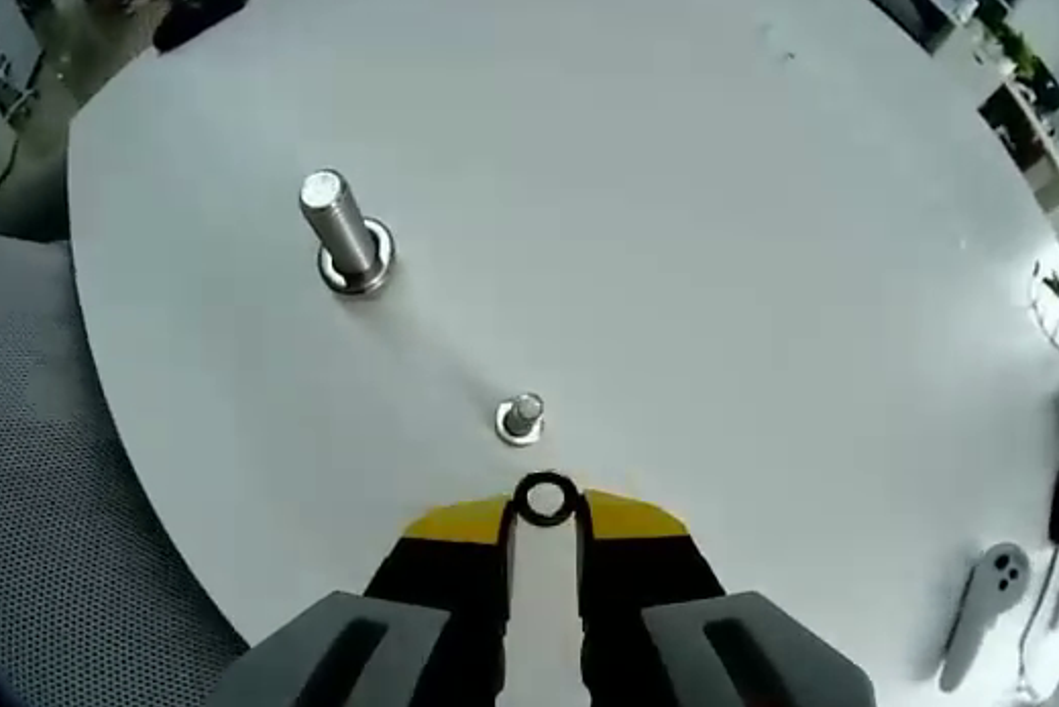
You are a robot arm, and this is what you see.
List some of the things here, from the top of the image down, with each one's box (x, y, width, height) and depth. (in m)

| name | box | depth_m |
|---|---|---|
| large metal bolt | [299, 169, 96, 126] | 0.166 |
| large metal bolt | [495, 393, 49, 53] | 0.169 |

